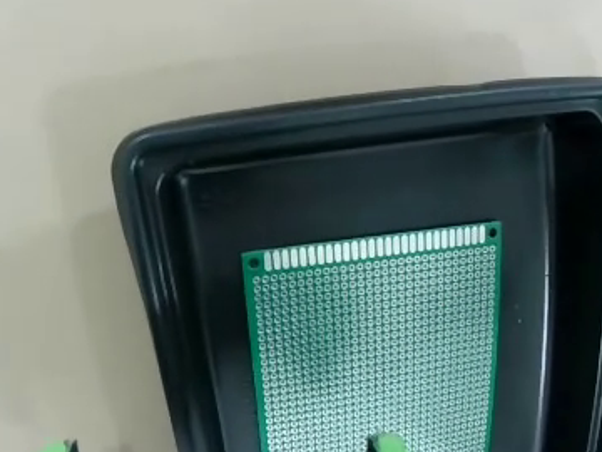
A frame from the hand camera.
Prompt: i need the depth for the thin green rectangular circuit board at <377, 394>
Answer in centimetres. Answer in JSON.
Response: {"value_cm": 18.5}

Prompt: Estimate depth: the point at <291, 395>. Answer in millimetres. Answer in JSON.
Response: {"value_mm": 179}

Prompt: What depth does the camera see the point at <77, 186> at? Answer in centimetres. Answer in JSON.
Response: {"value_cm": 15.4}

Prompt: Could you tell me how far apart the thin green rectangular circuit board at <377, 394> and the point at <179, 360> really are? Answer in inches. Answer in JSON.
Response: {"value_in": 2.9}

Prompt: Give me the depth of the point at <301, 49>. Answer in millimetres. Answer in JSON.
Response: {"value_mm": 160}

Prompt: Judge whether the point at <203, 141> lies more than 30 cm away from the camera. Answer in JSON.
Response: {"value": false}

